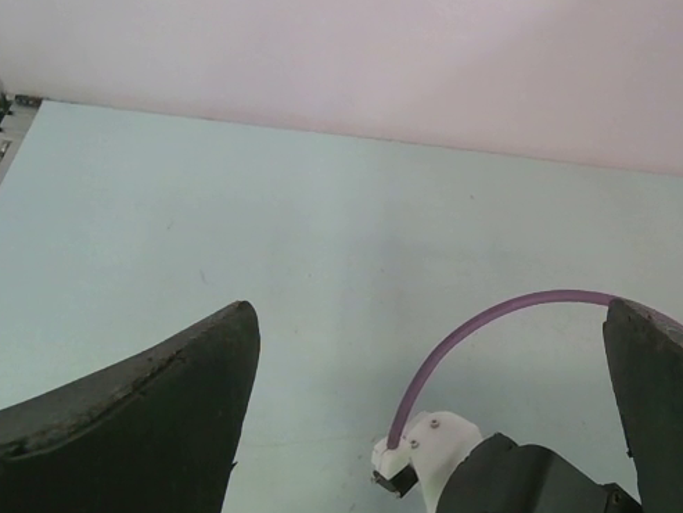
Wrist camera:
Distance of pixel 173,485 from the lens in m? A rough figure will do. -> 0.11 metres
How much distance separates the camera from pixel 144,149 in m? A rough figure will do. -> 0.70 metres
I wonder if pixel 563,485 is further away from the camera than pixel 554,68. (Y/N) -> N
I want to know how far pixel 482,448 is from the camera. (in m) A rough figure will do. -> 0.29 metres
